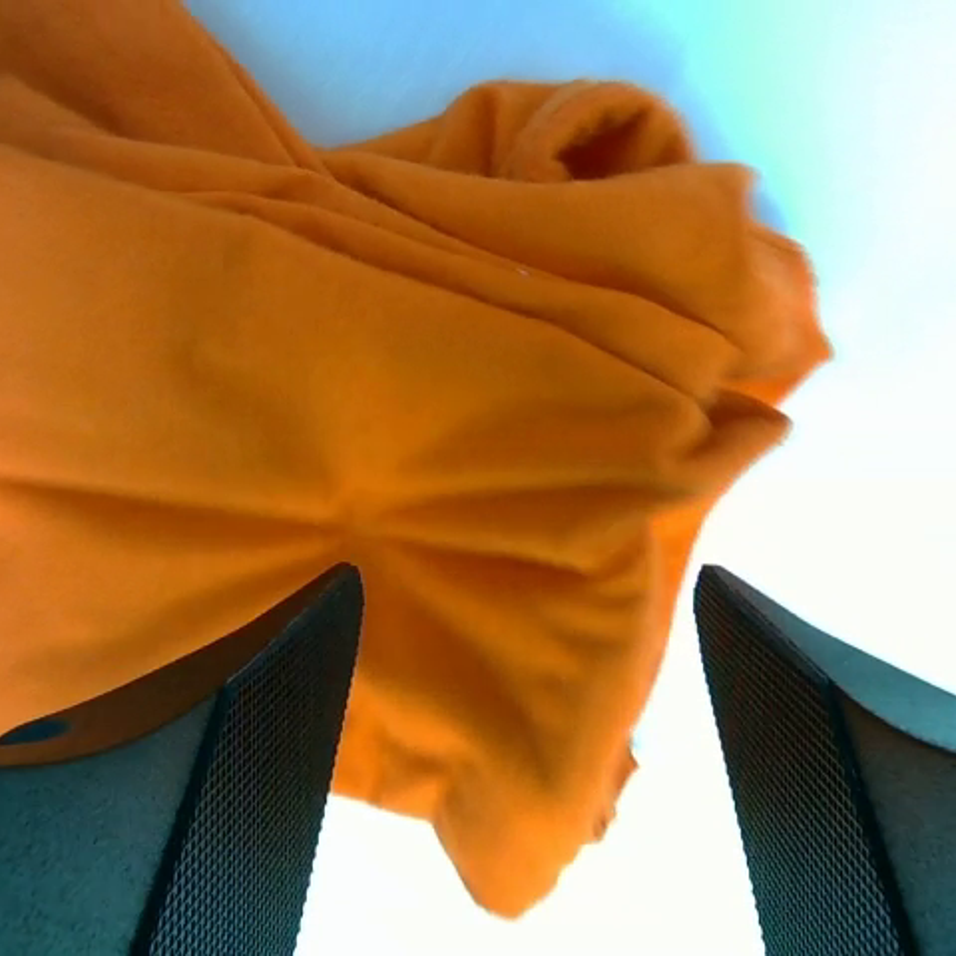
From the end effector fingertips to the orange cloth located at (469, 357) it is 43 mm.
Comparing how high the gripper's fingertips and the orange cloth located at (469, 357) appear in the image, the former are lower.
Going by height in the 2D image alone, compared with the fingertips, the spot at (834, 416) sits higher.
